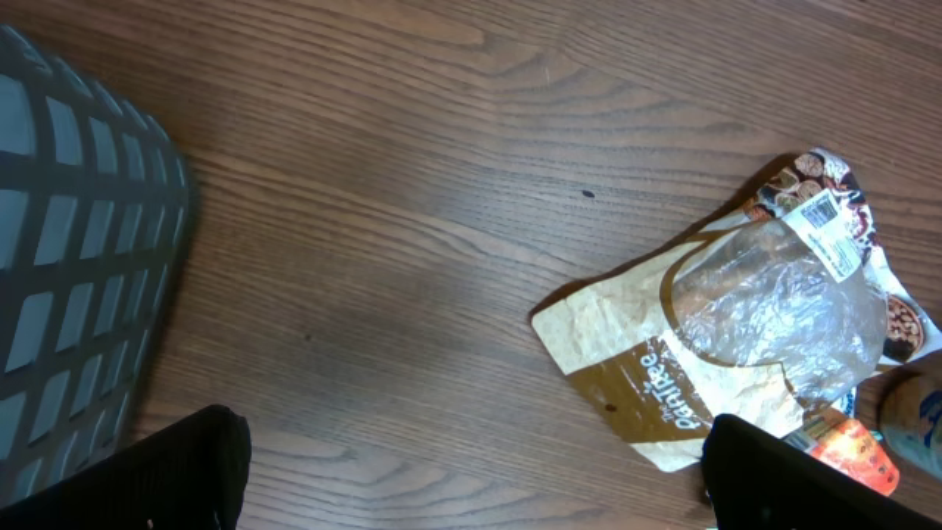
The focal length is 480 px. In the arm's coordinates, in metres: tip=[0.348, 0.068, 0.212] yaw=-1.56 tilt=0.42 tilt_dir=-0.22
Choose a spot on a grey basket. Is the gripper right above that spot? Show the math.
Grey basket: at (96, 193)
Where the gripper would land: (437, 300)
Offset right in the image ≈ -0.134 m
Offset up in the image ≈ 0.055 m
Image right, in the arm's axes = (cos(yaw), sin(yaw)) = (cos(-1.56), sin(-1.56)) = (0.011, -1.000)
Image up, in the arm's axes = (-sin(yaw), cos(yaw)) = (1.000, 0.011)
Move = offset right * image right + offset up * image up = -0.134 * (0.011, -1.000) + 0.055 * (1.000, 0.011) = (0.054, 0.135) m
New position = tip + move = (0.348, 0.068) + (0.054, 0.135) = (0.402, 0.203) m
Length of the move = sqrt(0.054^2 + 0.135^2) = 0.145 m
Lined up (within 0.02 m)? 0.145 >= 0.02, so no
